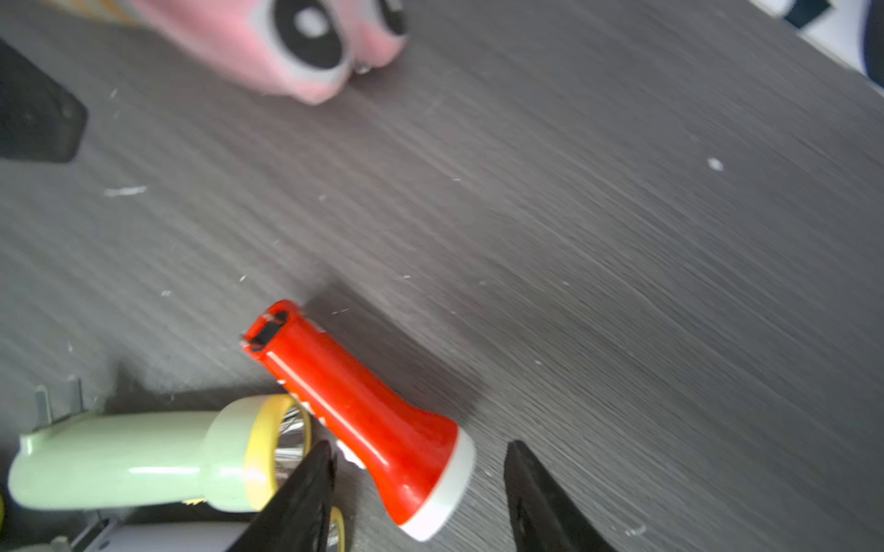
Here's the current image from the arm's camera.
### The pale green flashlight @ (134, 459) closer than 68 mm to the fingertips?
Nope

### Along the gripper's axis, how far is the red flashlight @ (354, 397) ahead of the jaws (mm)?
33

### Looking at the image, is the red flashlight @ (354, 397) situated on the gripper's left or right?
left

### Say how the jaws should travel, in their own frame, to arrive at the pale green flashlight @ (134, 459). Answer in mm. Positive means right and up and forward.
(-130, -40, 25)

